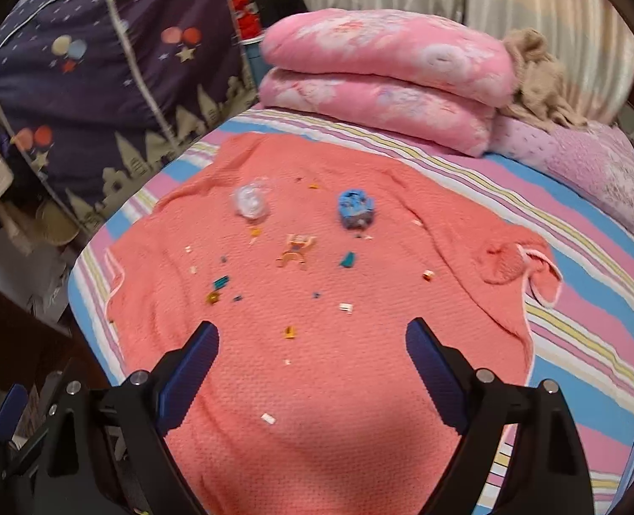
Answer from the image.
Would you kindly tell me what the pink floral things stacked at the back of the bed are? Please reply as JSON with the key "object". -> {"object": "folded bedding"}
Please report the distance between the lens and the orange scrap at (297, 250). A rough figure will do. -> 0.42 m
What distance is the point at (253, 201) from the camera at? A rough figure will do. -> 0.47 m
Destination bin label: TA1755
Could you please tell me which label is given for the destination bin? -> The destination bin label is TA1755.
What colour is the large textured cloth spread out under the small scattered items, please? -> Coral orange-pink
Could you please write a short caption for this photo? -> Small toys and colourful bits lie scattered on a cloth spread over a striped bed, seen between two gripper fingers.
